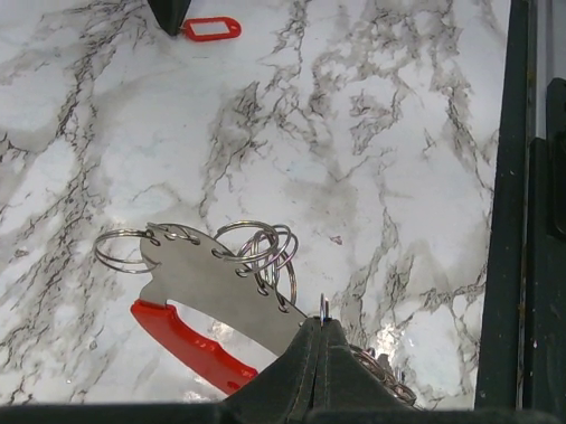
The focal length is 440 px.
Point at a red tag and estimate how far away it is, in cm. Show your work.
Pixel: (230, 27)
Endpoints: (184, 30), (241, 27)
Span in the image = sqrt((241 - 184)^2 + (30 - 27)^2) = 57 px
True span: about 4.7 cm
Depth = focal length * true span / span in the image = 440 * 4.7 / 57 = 36.3 cm
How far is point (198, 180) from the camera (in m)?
0.290
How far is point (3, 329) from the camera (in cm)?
22.1
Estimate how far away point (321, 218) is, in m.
0.299
